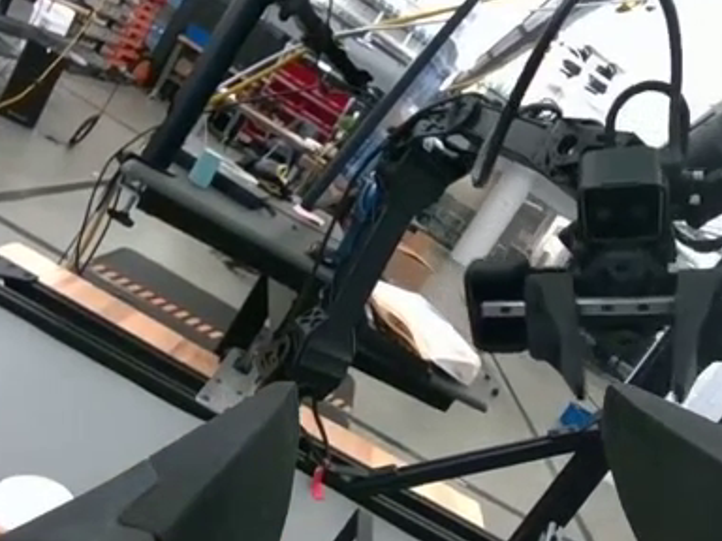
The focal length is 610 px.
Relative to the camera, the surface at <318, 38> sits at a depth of 1.12 meters.
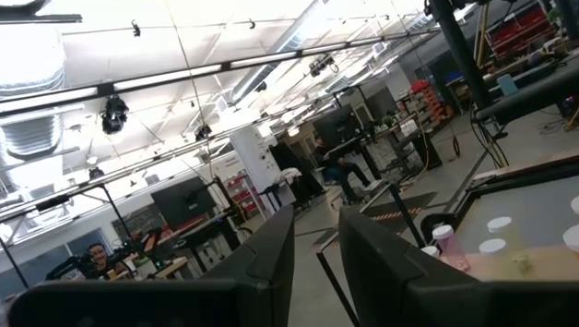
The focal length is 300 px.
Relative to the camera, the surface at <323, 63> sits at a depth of 4.95 meters.
